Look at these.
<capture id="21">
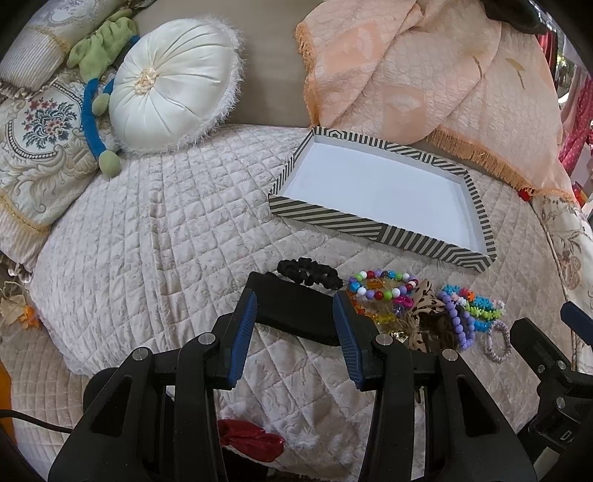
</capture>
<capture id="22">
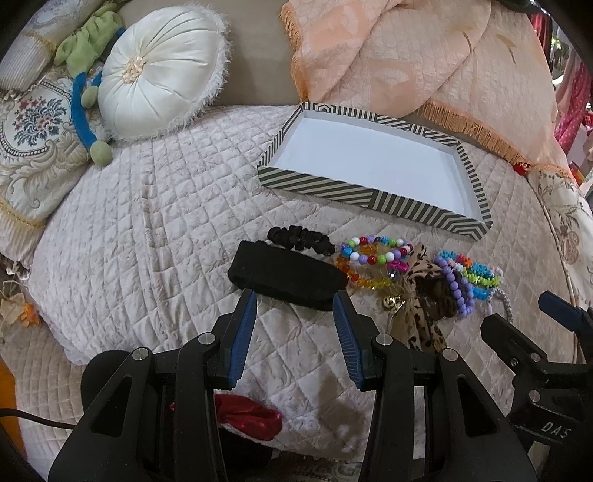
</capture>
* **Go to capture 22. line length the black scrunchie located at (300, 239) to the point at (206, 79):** 40.7 centimetres
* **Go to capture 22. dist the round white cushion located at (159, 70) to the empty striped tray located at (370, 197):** 49.0 centimetres
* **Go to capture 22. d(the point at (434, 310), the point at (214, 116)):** 55.0 centimetres
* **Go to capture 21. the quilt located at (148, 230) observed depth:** 28.9 centimetres
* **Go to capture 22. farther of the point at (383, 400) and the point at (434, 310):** the point at (434, 310)
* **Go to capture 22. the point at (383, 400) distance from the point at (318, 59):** 52.0 centimetres
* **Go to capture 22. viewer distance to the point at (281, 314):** 20.5 centimetres
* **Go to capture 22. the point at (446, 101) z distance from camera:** 34.3 centimetres
